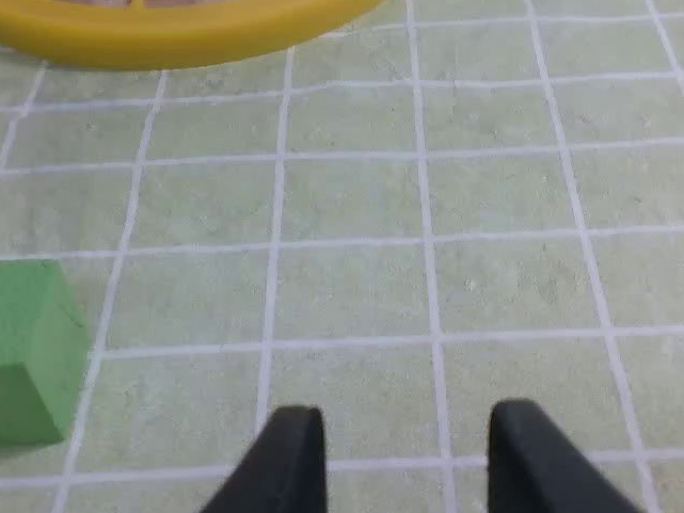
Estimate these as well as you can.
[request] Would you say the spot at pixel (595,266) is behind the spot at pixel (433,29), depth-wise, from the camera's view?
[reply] no
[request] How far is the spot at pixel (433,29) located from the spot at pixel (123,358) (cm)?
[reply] 18.8
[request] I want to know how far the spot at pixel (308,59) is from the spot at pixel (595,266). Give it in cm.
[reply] 14.6
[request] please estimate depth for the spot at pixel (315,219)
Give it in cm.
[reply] 31.2
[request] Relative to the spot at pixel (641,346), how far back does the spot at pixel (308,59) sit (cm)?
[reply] 10.5
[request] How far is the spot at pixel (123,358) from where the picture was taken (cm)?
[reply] 27.7
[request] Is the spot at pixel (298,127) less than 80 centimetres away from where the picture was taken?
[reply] yes
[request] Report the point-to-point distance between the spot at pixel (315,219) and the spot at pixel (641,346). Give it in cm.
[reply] 10.8
